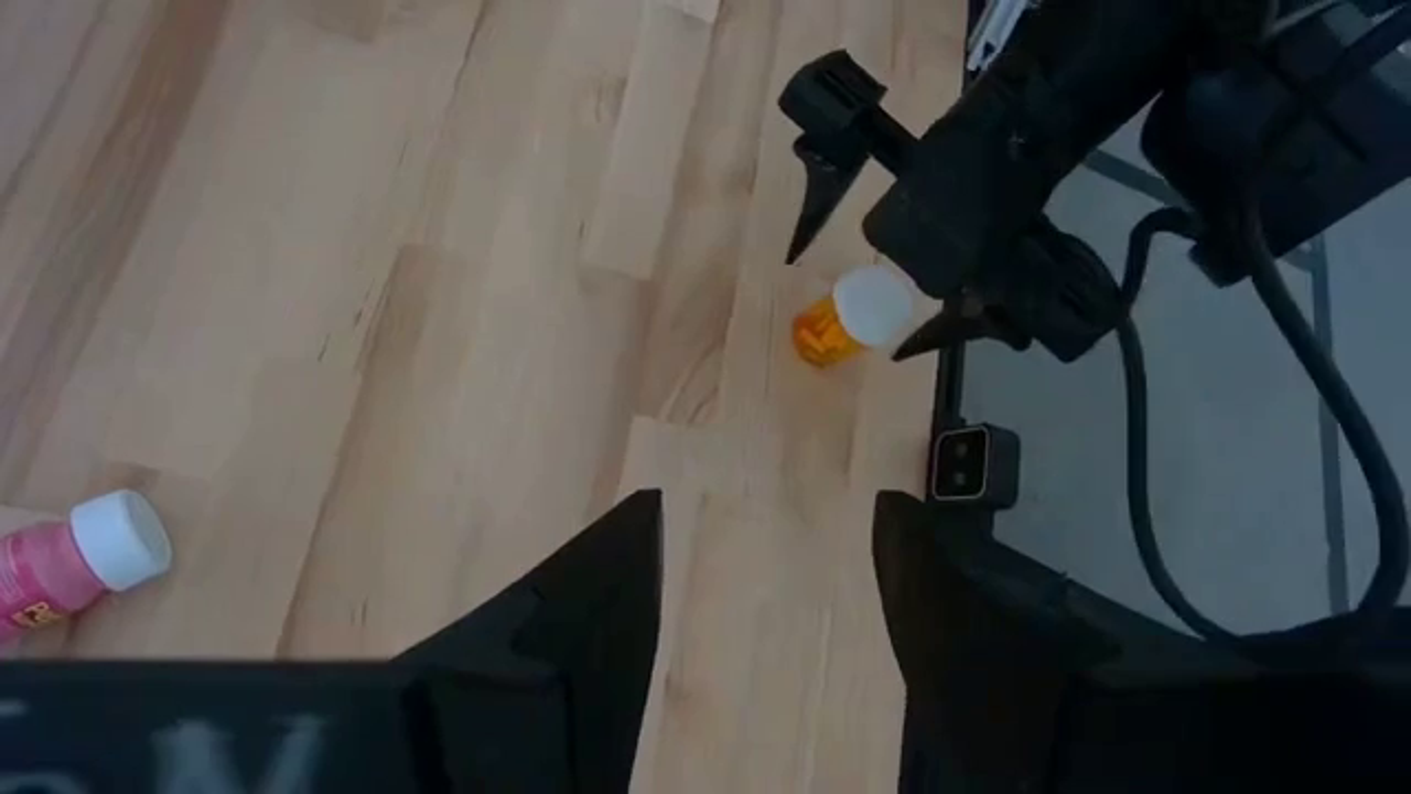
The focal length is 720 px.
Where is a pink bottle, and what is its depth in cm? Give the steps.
Pixel: (91, 554)
Edge pixels: (56, 521), (90, 603)
Size in pixels = sqrt((90 - 56)**2 + (603 - 521)**2) = 89 px
Physical size ~ 3.5 cm
Distance = focal length * physical size / size in pixels = 720 * 3.5 / 89 = 28.3 cm
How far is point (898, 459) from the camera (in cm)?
45.8
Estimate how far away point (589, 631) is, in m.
0.064
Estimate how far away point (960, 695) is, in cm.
7.9
